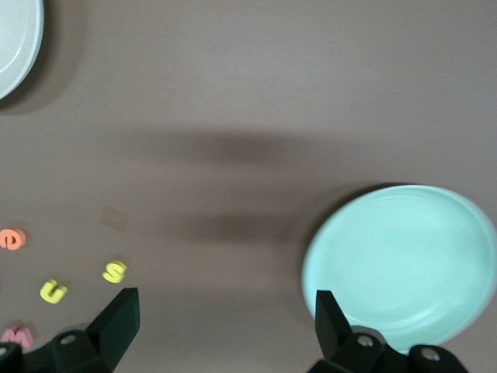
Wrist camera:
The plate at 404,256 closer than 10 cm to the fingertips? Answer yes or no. No
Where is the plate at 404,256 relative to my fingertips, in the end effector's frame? 18.2 cm right, 3.4 cm down and 16.0 cm forward
